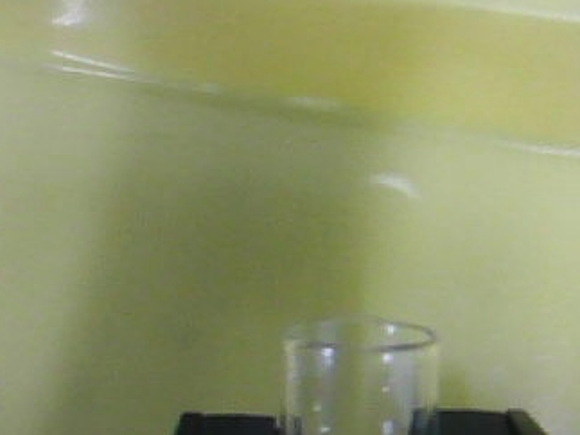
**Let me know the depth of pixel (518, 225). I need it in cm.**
15.9 centimeters

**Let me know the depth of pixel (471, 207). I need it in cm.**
16.1 centimeters

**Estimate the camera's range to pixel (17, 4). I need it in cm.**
16.5 centimeters

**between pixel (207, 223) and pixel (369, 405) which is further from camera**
pixel (207, 223)

